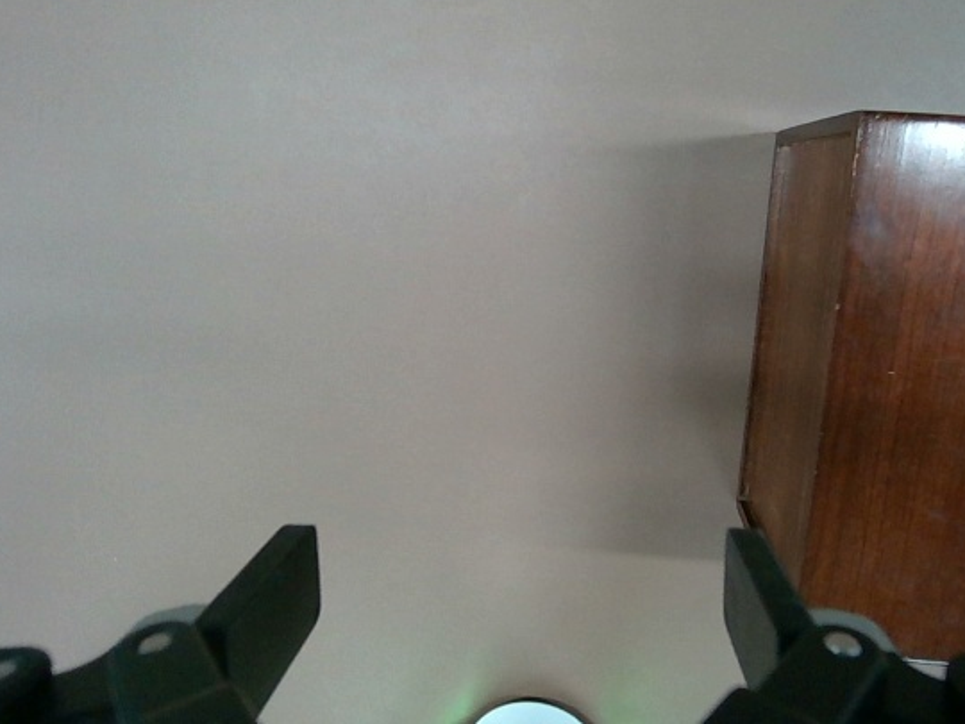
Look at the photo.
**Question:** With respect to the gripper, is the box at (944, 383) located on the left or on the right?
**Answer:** right

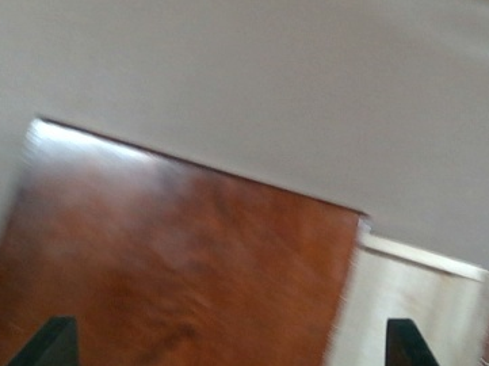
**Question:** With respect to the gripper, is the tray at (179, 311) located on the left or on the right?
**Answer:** left

